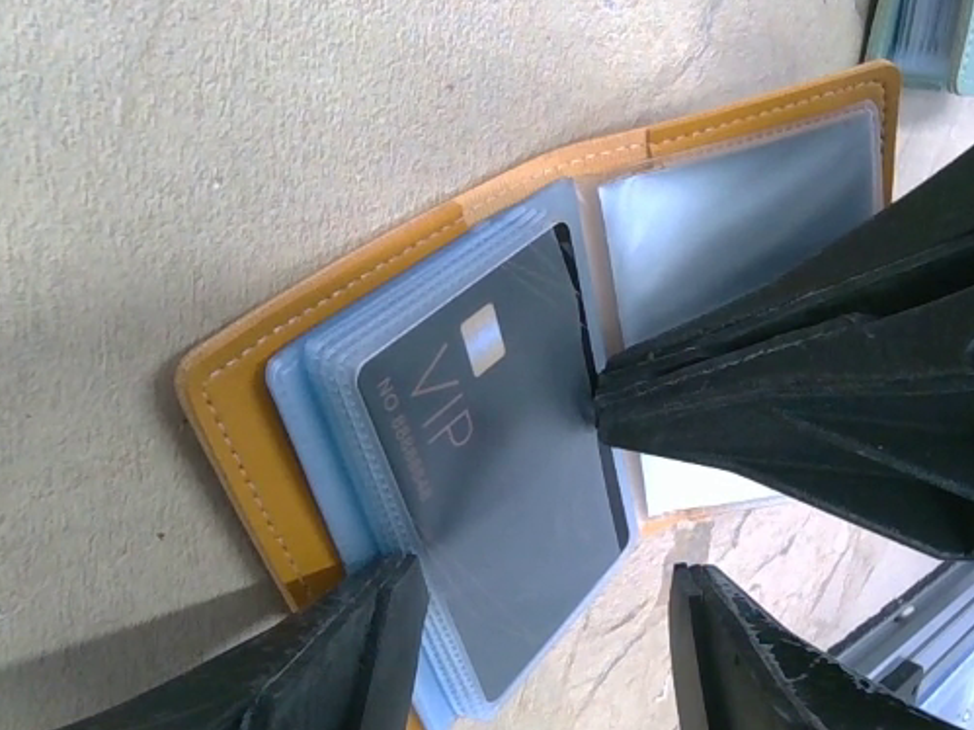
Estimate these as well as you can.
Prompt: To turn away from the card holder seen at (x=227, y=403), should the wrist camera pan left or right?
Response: Right.

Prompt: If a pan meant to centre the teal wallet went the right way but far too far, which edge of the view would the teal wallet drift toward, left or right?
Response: Left.

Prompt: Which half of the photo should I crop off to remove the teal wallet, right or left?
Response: Right.

